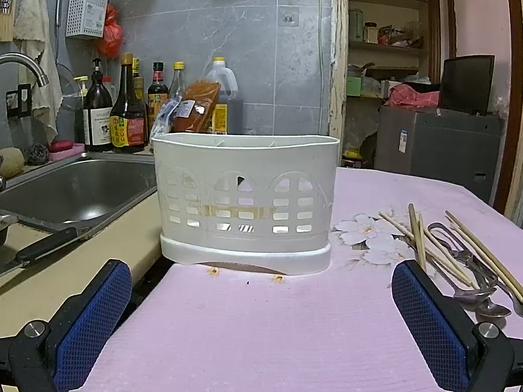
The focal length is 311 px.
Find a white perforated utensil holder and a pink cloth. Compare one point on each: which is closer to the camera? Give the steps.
White perforated utensil holder: pixel (246, 203), depth ≈ 28.0 cm
Pink cloth: pixel (257, 339), depth ≈ 20.5 cm
Comparison: 20.5 < 28.0
Answer: pink cloth
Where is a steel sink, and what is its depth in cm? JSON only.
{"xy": [76, 188], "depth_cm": 68.1}
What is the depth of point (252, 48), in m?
0.843
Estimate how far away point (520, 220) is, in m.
0.811
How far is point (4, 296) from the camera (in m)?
0.198
